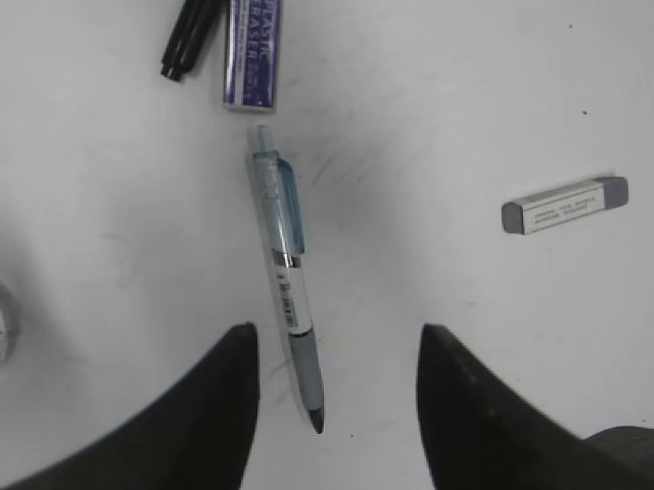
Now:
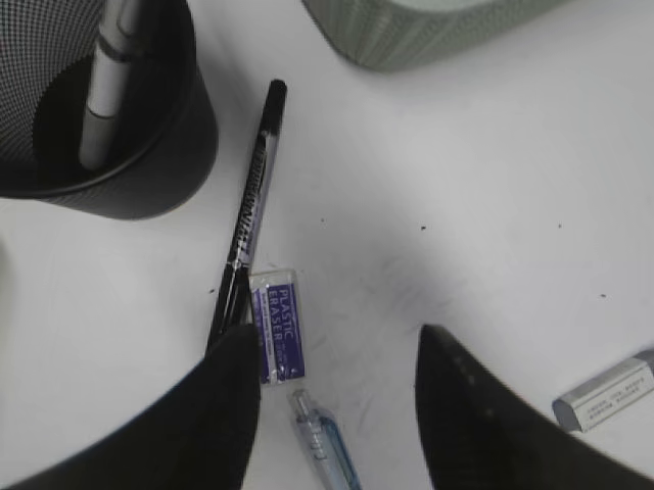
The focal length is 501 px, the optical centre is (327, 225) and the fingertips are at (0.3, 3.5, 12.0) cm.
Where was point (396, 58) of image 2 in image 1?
out of view
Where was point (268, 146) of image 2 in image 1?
out of view
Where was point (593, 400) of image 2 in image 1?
[542, 207]
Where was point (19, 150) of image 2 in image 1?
out of view
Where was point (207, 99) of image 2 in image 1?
out of view
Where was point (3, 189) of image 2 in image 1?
out of view
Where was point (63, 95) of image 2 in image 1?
out of view
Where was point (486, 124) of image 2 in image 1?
out of view
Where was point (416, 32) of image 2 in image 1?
out of view
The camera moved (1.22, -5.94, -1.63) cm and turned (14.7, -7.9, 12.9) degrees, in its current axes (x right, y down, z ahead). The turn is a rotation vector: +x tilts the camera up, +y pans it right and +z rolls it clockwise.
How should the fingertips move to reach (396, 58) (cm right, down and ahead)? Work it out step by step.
Match in image 1: out of view, so can't triangulate
Depth ≈ 22.4 cm
Right of the camera = (x − centre x) × depth ÷ focal length = (396 − 327) × 22.4 ÷ 501 = 3.1 cm
Down from the camera = (y − centre y) × depth ÷ focal length = (58 − 225) × 22.4 ÷ 501 = -7.5 cm
Offset = (right, down, depth) − fingertips = (3.1, -7.5, 22.4) − (0.3, 3.5, 12.0) = (2.8, -11.0, 10.4) cm
Is that point where the fingertips would close? no
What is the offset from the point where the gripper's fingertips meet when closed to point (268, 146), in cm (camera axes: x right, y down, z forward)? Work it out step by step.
Match in image 1: out of view, so can't triangulate
Depth ≈ 23.5 cm
Right of the camera = (x − centre x) × depth ÷ focal length = (268 − 327) × 23.5 ÷ 501 = -2.8 cm
Down from the camera = (y − centre y) × depth ÷ focal length = (146 − 225) × 23.5 ÷ 501 = -3.7 cm
Offset = (right, down, depth) − fingertips = (-2.8, -3.7, 23.5) − (0.3, 3.5, 12.0) = (-3.1, -7.2, 11.5) cm
Is that point where the fingertips would close? no
